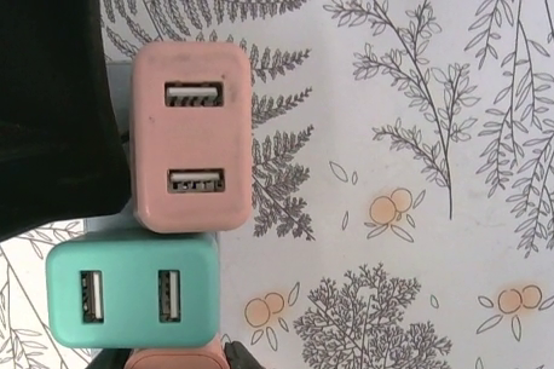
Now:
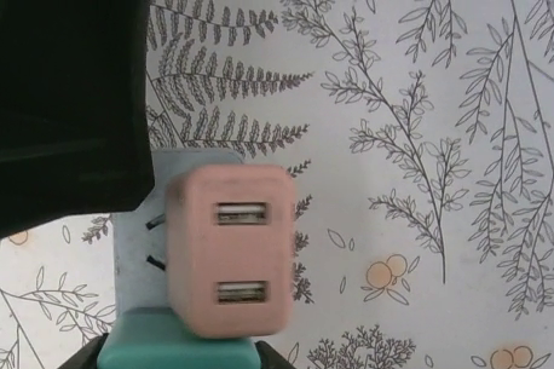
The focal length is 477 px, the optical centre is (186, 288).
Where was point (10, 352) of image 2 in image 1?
[0, 294]
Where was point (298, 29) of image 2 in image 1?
out of view
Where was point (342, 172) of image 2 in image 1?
[345, 100]
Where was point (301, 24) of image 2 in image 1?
out of view
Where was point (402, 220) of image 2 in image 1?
[407, 152]
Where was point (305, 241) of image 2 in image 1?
[306, 174]
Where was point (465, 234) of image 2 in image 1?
[473, 166]
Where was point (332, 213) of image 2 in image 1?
[334, 144]
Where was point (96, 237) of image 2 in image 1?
hidden
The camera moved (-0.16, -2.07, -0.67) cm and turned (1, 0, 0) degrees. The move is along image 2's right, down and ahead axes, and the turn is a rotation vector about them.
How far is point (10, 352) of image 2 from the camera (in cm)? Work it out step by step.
Same point in image 1: (0, 294)
Lens distortion: small
With the camera's turn undone = (0, 294) rotated by (-1, 0, 0) degrees = (0, 302)
Disparity in y = 302 - 352 = -50 px
Pixels from centre = 302 - 288 = 14 px
Depth = (focal length * move down - pixels from centre * move ahead) / disparity = (477 * (-2.07) - 14 * (-0.67)) / (-50) = (-987.39 - (-9.38)) / (-50) = -978.01 / (-50) = 19.6 cm
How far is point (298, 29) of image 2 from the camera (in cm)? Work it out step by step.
Same point in image 1: out of view, so can't triangulate
Estimated depth ~ 16.8 cm
